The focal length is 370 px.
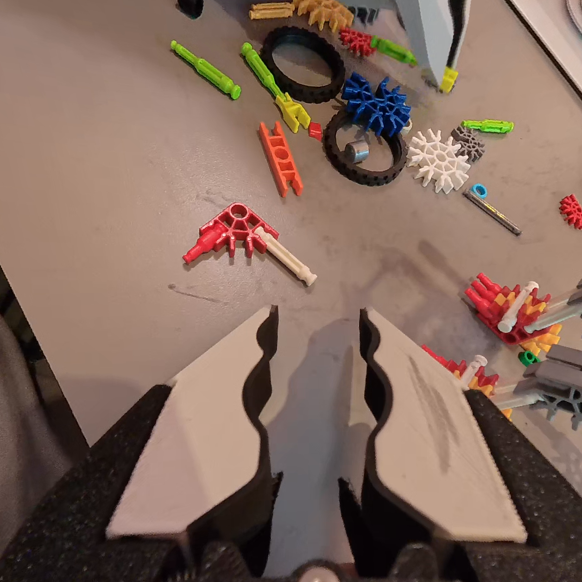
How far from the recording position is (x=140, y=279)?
15.5 centimetres

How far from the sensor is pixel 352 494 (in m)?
0.133

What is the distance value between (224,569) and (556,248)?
0.800ft

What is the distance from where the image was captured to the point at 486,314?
0.177m

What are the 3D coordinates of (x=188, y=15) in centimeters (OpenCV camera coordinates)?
(-5.0, -13.5, 22.1)

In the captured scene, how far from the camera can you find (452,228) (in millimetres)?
203

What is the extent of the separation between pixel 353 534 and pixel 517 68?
1.038 feet

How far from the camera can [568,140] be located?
25.9 cm

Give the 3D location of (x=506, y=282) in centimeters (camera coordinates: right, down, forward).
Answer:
(11.7, -0.3, 19.6)

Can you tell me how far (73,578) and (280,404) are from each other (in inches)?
3.79

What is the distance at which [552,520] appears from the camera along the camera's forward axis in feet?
0.180

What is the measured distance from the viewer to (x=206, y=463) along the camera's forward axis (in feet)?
0.232

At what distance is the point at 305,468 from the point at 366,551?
0.039 m

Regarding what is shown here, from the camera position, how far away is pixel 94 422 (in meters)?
0.129

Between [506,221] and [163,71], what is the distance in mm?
191

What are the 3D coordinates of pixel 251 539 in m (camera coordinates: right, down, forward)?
(-0.014, 0.088, 0.120)

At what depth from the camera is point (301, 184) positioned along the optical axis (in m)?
0.186

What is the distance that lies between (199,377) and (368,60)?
224 mm
